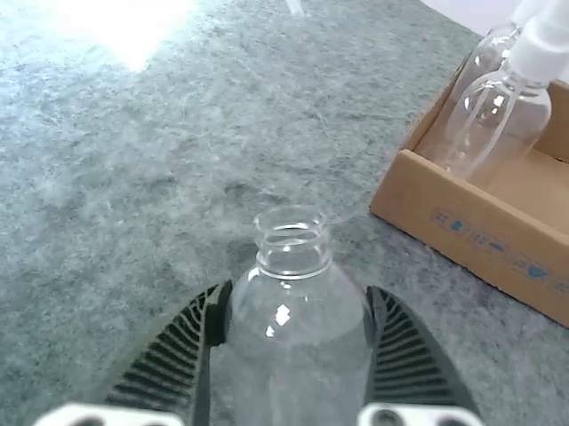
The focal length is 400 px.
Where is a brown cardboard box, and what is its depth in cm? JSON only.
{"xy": [507, 235], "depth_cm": 21.0}
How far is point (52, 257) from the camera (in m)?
0.215
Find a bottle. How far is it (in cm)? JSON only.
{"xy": [299, 335], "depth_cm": 10.9}
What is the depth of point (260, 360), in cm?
11.3
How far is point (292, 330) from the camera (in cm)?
11.0
